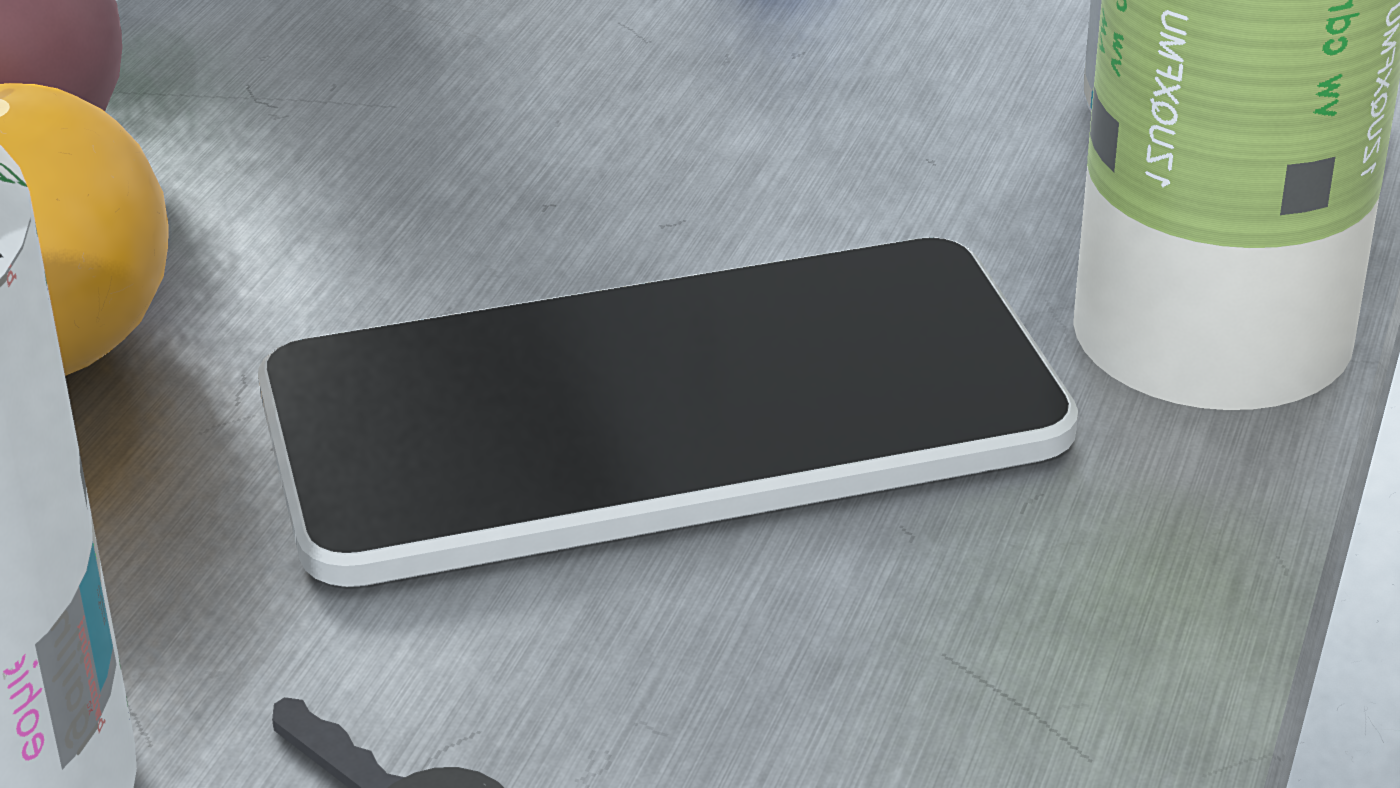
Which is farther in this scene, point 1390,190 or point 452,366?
point 1390,190

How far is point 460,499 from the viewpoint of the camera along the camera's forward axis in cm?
50.3

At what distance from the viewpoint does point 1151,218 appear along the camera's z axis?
1.701ft

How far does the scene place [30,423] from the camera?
1.257ft

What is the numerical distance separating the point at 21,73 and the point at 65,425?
200 millimetres

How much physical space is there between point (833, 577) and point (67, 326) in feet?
0.534

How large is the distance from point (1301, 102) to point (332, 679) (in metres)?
0.212

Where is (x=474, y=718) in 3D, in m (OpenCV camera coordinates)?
(-0.040, 0.058, 0.465)

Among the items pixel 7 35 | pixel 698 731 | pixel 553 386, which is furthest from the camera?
pixel 7 35

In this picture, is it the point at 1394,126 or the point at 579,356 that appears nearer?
the point at 579,356

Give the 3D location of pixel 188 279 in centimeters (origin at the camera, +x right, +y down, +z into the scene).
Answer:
(-11.5, -2.6, 58.1)

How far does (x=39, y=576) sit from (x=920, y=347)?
0.212 m

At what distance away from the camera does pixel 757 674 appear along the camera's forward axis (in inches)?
18.64

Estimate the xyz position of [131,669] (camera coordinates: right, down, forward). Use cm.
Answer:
(-10.5, 5.1, 47.6)

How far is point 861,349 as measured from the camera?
1.778 ft

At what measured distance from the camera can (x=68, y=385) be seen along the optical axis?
54.9 cm

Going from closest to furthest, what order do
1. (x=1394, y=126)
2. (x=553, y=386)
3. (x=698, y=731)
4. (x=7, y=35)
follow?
(x=698, y=731)
(x=553, y=386)
(x=7, y=35)
(x=1394, y=126)

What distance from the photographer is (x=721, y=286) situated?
0.562 m

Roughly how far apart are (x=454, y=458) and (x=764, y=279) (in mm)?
89

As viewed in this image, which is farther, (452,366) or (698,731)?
(452,366)

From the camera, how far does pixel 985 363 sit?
1.763 feet

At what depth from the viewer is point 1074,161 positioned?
2.027 feet

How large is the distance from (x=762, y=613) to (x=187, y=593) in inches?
4.32
